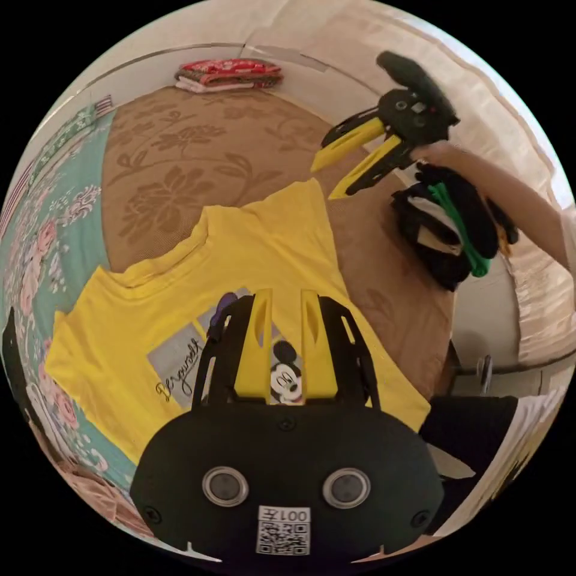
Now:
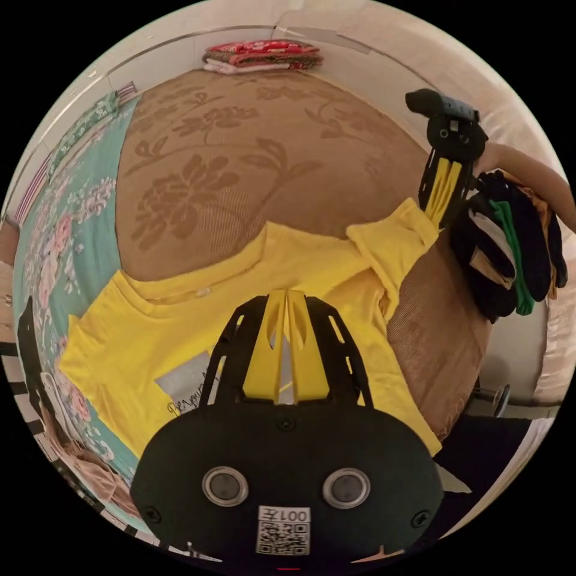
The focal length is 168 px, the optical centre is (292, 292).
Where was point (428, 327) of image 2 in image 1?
[386, 294]
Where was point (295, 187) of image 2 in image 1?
[260, 190]
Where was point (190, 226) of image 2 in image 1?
[175, 222]
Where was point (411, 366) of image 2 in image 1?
[379, 328]
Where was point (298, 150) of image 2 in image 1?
[261, 162]
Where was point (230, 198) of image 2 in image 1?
[207, 200]
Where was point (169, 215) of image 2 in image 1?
[155, 215]
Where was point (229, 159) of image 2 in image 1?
[204, 170]
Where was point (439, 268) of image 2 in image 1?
[389, 247]
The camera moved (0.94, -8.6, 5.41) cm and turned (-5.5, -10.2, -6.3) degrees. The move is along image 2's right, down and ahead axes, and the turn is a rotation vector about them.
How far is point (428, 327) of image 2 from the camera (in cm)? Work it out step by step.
In image 1: (386, 294)
Lens distortion: too large to triangulate
Depth ≈ 33.8 cm
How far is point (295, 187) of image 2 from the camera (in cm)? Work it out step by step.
In image 1: (260, 190)
Lens distortion: too large to triangulate
Depth ≈ 32.4 cm
